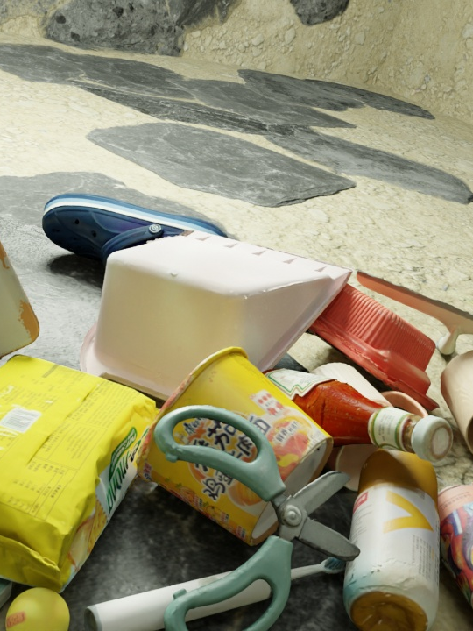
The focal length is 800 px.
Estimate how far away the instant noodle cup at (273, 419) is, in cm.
65.9
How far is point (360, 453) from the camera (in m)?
0.740
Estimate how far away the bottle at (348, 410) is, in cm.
68.9
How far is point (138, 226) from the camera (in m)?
0.993
